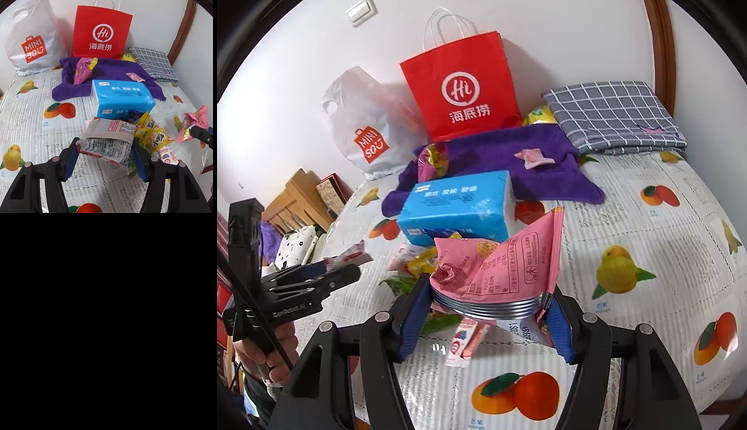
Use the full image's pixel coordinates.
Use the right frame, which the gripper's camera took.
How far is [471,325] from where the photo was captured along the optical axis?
17.4cm

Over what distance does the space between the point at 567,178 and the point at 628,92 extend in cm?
39.8

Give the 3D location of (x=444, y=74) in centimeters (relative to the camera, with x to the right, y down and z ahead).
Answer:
(-9.2, -32.9, 35.0)

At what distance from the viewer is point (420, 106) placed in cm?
41.1

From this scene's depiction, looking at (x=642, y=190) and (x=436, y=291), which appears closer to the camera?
(x=436, y=291)

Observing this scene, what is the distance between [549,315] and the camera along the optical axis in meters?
0.09

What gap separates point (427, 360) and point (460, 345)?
6.6cm

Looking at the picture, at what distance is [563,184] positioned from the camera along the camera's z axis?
279 millimetres

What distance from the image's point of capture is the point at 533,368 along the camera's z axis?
0.16m

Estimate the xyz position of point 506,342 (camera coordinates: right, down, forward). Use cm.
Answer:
(2.0, 11.8, 18.1)

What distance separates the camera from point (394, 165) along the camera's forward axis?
0.51 metres

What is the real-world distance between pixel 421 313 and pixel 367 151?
53.7cm

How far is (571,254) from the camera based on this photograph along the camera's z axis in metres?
0.23

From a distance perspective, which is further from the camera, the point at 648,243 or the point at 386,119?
the point at 386,119

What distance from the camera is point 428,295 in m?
0.10

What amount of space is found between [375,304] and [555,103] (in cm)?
54.1

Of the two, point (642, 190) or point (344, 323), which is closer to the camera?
point (344, 323)
